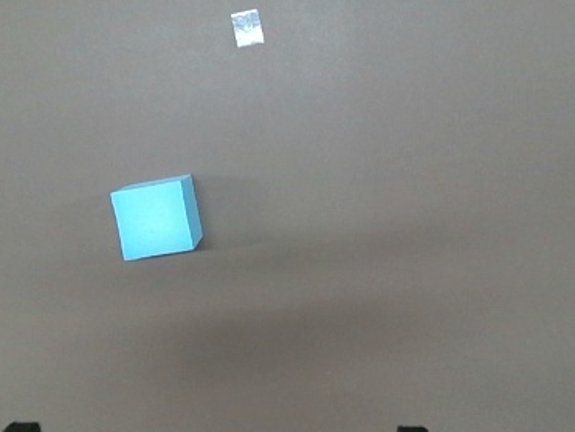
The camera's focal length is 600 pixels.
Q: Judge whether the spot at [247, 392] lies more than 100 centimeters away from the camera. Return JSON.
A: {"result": false}
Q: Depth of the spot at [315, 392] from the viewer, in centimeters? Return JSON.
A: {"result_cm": 59.3}
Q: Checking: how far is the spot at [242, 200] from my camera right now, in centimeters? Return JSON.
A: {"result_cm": 56.0}
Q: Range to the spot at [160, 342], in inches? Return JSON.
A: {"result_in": 22.9}
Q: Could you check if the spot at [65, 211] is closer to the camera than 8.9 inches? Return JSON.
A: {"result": false}
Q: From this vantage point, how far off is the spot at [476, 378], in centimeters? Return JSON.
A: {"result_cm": 59.5}
